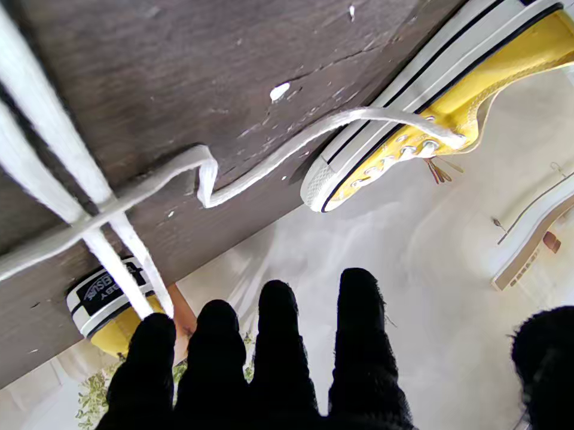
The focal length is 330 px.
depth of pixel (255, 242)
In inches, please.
approx. 22.6 inches
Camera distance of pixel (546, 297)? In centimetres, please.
approx. 75.3 centimetres
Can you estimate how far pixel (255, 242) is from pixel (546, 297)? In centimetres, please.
approx. 64.0 centimetres
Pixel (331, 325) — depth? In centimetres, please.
approx. 57.1 centimetres
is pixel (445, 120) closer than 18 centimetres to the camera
nope
